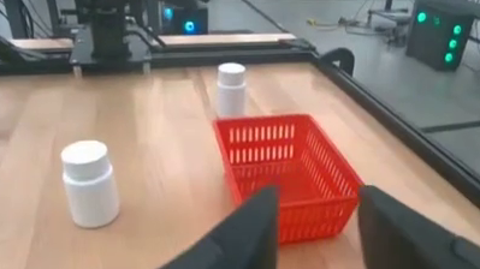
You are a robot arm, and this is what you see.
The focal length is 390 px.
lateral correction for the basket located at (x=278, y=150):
Left: 0.013 m.
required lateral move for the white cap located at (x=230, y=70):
Left.
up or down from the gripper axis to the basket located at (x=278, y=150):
Down.
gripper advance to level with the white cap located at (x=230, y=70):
0.428 m.
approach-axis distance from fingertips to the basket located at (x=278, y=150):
0.323 m.
